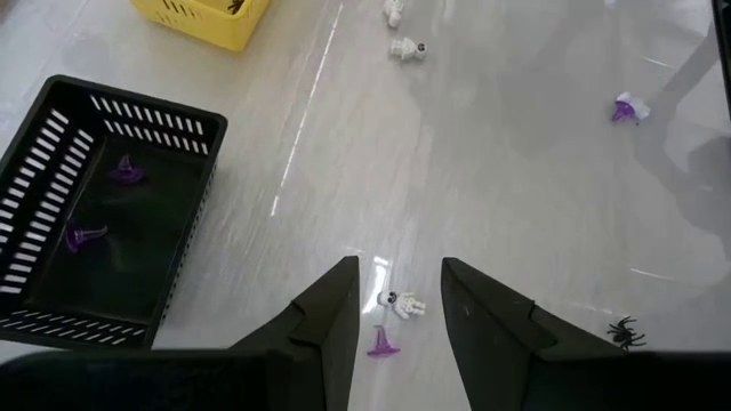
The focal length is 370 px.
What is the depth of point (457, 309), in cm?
9.1
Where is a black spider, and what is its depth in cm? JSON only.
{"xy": [623, 331], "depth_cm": 31.3}
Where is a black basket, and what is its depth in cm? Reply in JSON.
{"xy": [85, 298], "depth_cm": 24.2}
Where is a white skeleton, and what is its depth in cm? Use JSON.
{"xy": [407, 306], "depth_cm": 27.7}
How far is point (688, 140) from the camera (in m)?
0.396
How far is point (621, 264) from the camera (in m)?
0.334
